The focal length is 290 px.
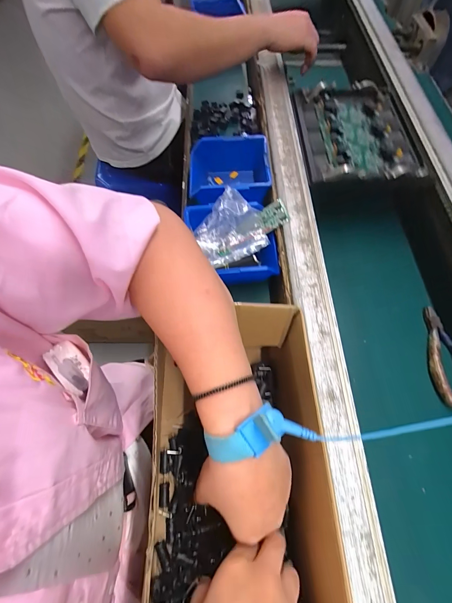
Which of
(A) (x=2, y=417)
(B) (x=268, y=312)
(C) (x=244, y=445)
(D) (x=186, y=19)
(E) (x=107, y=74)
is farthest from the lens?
(E) (x=107, y=74)

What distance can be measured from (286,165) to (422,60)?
0.669 metres

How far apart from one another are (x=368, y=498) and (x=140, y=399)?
29.0 cm

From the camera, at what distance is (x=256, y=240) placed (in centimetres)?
41.9

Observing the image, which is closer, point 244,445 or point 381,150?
point 244,445

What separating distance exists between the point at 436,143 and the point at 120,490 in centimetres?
67.8

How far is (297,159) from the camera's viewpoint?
46.6 cm

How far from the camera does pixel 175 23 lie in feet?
1.401

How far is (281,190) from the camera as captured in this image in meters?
0.440

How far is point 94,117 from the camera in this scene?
67.9 cm

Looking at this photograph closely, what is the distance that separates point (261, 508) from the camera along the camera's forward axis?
0.731 ft

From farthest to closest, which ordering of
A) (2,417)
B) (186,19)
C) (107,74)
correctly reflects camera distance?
(107,74)
(186,19)
(2,417)

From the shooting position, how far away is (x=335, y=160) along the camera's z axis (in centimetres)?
47.4

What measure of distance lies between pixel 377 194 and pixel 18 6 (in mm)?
2652

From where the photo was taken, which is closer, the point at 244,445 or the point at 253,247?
the point at 244,445

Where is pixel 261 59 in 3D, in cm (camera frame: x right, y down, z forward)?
(6.9, -47.4, 57.1)

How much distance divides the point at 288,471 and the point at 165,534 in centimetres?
15.7

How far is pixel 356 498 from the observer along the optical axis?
27.7 cm

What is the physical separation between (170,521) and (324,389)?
0.211m

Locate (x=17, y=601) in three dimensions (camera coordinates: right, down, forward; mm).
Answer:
(-100, 143, 139)

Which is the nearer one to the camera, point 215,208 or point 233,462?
point 233,462

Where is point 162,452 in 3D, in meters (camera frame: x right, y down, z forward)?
(-0.071, 0.168, 0.323)

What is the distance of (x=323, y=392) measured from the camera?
31.7cm
